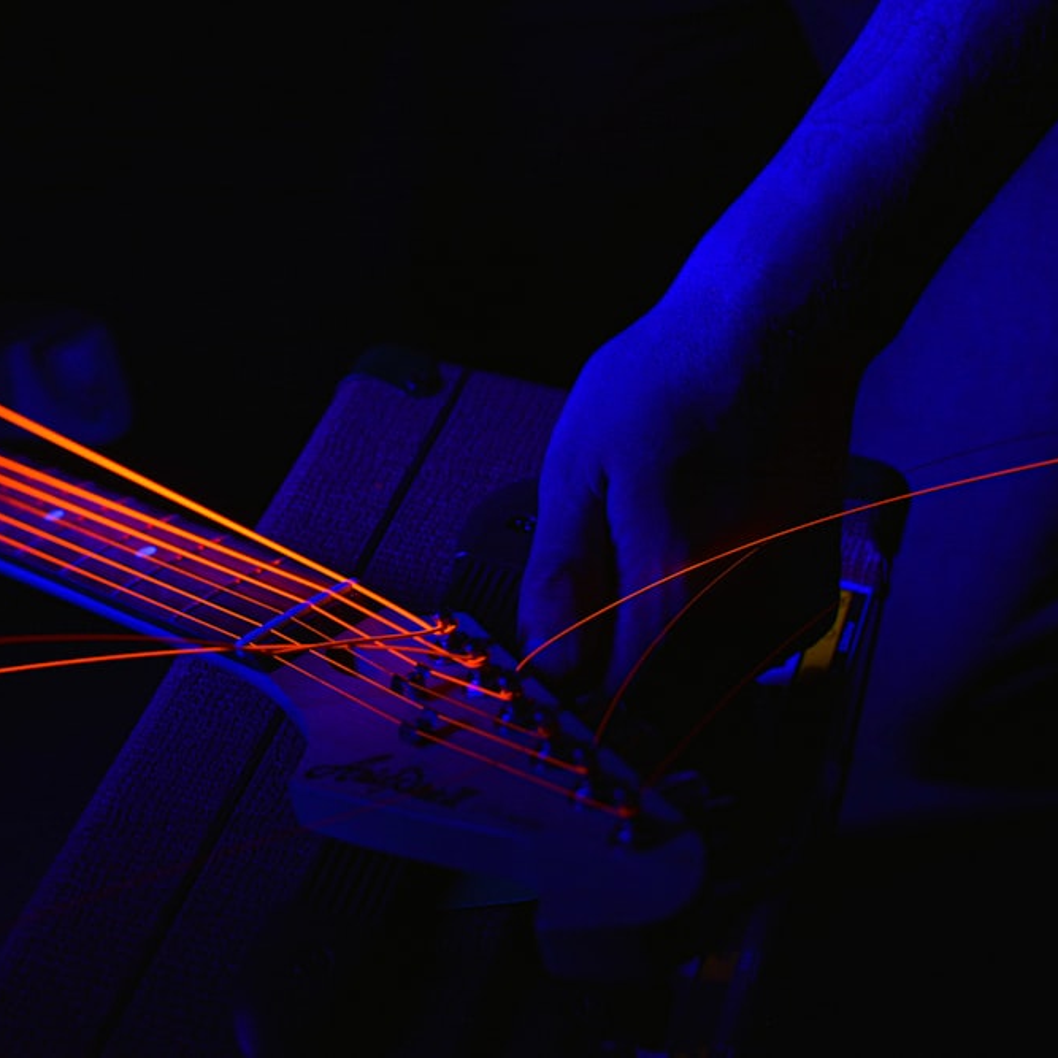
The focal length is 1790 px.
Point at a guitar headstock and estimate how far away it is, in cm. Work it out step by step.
Position in the image: (483, 778)
Edge pixels: (279, 670), (695, 892)
Size in pixels = √((695 - 279)² + (892 - 670)²) = 472 px
Real size ≈ 16.5 cm
Distance = focal length × real size / size in pixels = 1790 × 16.5 / 472 = 62.6 cm
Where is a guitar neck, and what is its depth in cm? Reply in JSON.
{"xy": [16, 513], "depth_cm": 78.4}
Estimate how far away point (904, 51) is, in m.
0.680
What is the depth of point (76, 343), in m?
1.043
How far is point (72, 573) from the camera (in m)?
0.739
